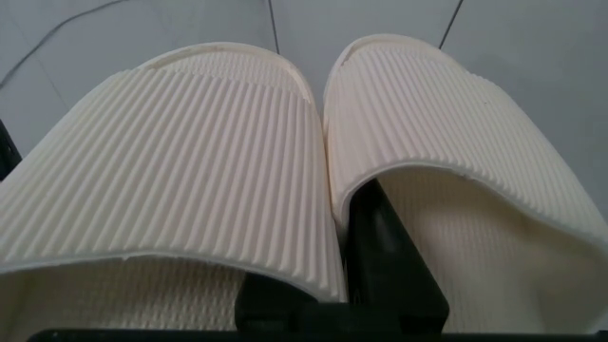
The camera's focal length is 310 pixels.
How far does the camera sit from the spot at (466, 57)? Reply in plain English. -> It's 24.7 centimetres away.
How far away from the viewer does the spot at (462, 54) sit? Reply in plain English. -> That's 24.9 centimetres.
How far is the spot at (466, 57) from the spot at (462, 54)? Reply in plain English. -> I'd say 0.5 centimetres.
